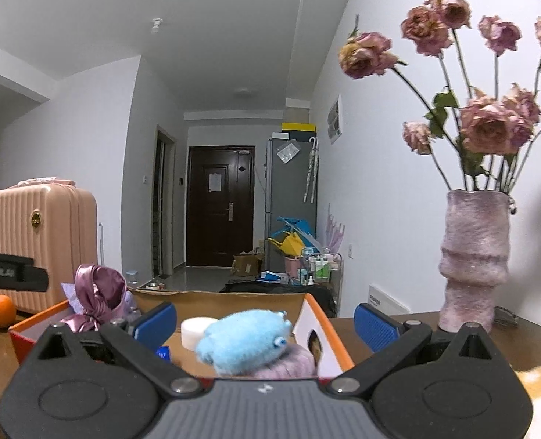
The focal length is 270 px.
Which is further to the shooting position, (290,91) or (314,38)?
(290,91)

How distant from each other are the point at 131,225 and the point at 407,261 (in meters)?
2.64

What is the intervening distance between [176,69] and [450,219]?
3.45 metres

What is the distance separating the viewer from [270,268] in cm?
298.2

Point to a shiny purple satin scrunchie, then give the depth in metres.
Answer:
[97, 295], 0.239 metres

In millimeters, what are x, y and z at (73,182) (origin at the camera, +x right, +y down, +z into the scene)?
(-382, -79, 431)

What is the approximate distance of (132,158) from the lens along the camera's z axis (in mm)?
2618

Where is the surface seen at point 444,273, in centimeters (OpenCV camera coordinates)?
(29.4, 8.5, 38.9)

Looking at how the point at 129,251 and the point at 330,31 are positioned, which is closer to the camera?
the point at 330,31

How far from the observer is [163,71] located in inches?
114.05

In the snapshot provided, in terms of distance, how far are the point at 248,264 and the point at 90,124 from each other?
2.93 meters

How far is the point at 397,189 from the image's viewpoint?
110.6 centimetres

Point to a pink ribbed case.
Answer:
[34,247]

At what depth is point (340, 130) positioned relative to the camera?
1987 millimetres

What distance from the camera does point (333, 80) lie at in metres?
2.19

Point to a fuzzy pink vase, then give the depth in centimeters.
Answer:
[473, 262], 33.3 centimeters

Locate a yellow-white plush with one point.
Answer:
(540, 391)

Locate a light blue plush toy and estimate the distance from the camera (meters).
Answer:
(242, 341), 0.207 meters

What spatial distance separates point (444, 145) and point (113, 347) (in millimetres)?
960

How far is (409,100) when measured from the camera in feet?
3.10

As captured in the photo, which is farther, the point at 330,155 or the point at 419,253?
the point at 330,155

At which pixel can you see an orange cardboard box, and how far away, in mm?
[334, 337], 235 mm

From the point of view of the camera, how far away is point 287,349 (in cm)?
23.6
